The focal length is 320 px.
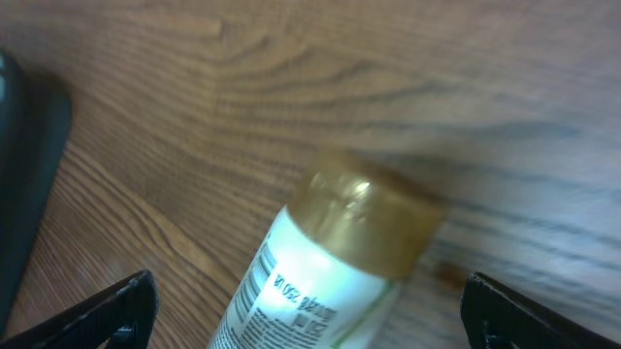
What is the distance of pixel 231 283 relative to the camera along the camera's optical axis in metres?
0.16

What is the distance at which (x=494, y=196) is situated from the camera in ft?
0.39

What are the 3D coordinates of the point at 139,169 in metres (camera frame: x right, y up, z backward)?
(-0.112, 0.003, -0.209)

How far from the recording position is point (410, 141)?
0.14 meters

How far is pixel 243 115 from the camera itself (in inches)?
6.98

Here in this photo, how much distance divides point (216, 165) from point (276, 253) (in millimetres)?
93

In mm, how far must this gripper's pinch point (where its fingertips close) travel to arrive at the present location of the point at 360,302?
17

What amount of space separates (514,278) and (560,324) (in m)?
0.06

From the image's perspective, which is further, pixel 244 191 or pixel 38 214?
pixel 38 214

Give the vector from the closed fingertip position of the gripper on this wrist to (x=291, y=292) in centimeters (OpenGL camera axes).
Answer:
(-0.5, -0.2, -0.2)

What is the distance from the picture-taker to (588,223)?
0.348ft

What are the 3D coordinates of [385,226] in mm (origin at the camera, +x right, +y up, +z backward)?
(24, -16, -95)

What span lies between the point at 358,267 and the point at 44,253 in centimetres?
26.8

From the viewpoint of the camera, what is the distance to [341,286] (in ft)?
0.31

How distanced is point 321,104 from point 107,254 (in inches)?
6.92

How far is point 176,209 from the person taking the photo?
0.19m

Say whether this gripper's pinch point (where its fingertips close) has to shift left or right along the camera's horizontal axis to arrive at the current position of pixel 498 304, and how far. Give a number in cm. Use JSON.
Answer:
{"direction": "right", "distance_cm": 4.7}

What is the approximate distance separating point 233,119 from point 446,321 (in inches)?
5.62

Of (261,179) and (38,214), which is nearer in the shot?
(261,179)

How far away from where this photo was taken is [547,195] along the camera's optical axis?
0.11m

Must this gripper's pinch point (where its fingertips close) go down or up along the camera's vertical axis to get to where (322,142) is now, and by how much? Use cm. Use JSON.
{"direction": "up", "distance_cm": 4.9}

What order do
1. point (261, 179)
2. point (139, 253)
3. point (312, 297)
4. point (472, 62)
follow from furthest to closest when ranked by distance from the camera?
point (139, 253), point (261, 179), point (472, 62), point (312, 297)

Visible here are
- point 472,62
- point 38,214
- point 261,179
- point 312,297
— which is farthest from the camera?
point 38,214

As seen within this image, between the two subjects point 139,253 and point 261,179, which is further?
point 139,253

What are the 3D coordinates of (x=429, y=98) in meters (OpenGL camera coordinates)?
(0.052, 0.032, -0.135)

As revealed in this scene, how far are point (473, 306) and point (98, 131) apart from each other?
0.26 meters

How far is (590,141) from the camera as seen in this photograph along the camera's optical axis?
10.9 cm
